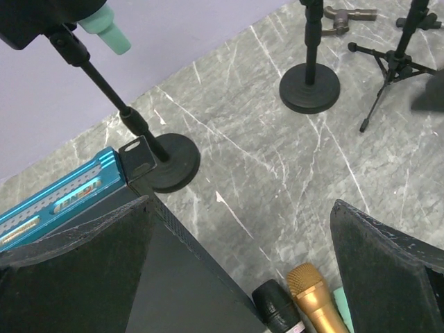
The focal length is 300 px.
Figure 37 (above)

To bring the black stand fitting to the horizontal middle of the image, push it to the left.
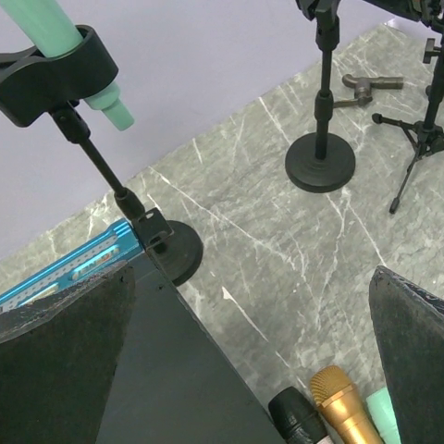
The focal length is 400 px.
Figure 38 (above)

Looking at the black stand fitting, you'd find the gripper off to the right in this shot.
